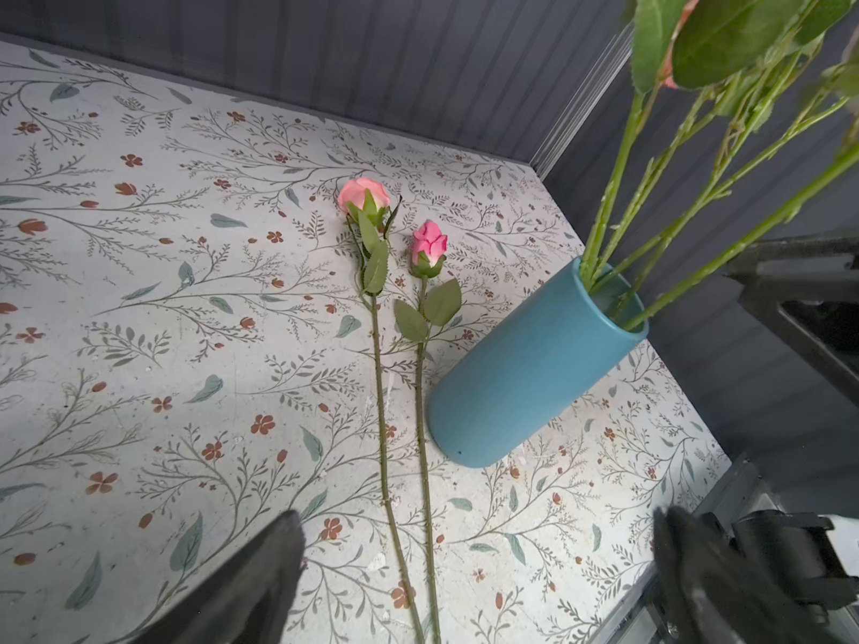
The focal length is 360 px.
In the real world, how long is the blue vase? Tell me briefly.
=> About 0.216 m, I think.
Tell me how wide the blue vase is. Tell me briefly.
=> Somewhere near 0.081 m.
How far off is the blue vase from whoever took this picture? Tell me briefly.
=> Estimated at 0.249 m.
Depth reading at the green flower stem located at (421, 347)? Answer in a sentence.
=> Its depth is about 0.411 m.
